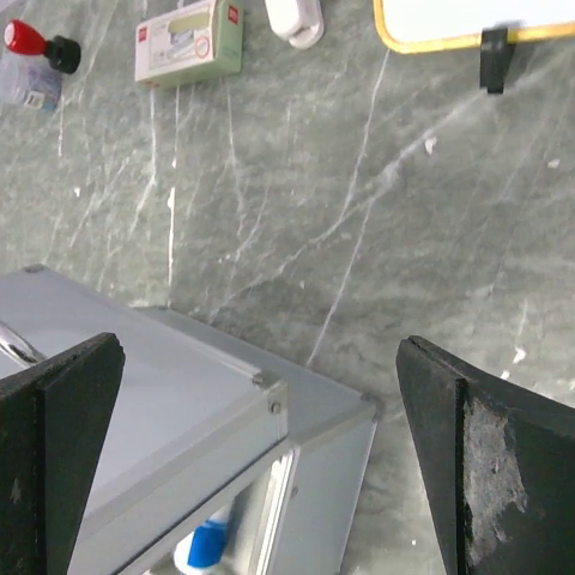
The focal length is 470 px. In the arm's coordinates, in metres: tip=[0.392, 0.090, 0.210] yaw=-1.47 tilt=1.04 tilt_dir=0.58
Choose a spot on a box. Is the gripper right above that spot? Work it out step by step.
Box: pixel (189, 44)
Going straight down, the gripper lands at: (461, 309)
Error right in the image ≈ -0.216 m
Error up in the image ≈ 0.221 m
Image right, in the arm's axes = (cos(yaw), sin(yaw)) = (cos(-1.47), sin(-1.47)) = (0.101, -0.995)
Image up, in the arm's axes = (-sin(yaw), cos(yaw)) = (0.995, 0.101)
Move = error right × image right + error up × image up = -0.216 × (0.101, -0.995) + 0.221 × (0.995, 0.101) = (0.198, 0.237) m
Target = tip + move = (0.392, 0.090) + (0.198, 0.237) = (0.590, 0.327) m
Length of the move = √(0.198² + 0.237²) = 0.309 m
Lined up (within 0.02 m)? 0.309 ≥ 0.02, so no
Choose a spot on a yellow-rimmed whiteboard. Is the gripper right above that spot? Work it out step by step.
Yellow-rimmed whiteboard: pixel (413, 26)
Going straight down, the gripper lands at: (461, 309)
Error right in the image ≈ -0.018 m
Error up in the image ≈ 0.174 m
Image right, in the arm's axes = (cos(yaw), sin(yaw)) = (cos(-1.47), sin(-1.47)) = (0.101, -0.995)
Image up, in the arm's axes = (-sin(yaw), cos(yaw)) = (0.995, 0.101)
Move = error right × image right + error up × image up = -0.018 × (0.101, -0.995) + 0.174 × (0.995, 0.101) = (0.171, 0.035) m
Target = tip + move = (0.392, 0.090) + (0.171, 0.035) = (0.563, 0.125) m
Length of the move = √(0.171² + 0.035²) = 0.175 m
Lined up (within 0.02 m)? 0.175 ≥ 0.02, so no
